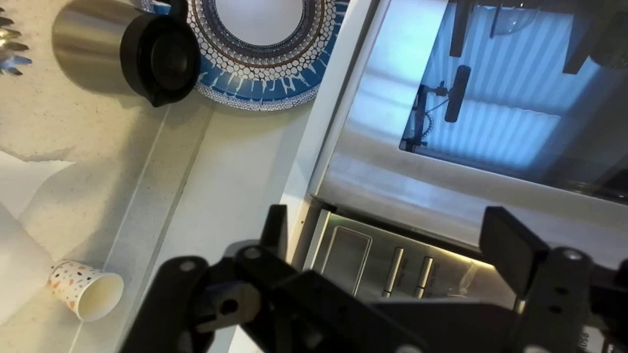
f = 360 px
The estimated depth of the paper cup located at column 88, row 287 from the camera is 63.0 cm.
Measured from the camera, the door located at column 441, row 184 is 23.4 cm away.
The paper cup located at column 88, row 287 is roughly 8.2 cm across.
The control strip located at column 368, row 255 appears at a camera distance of 27.5 cm.
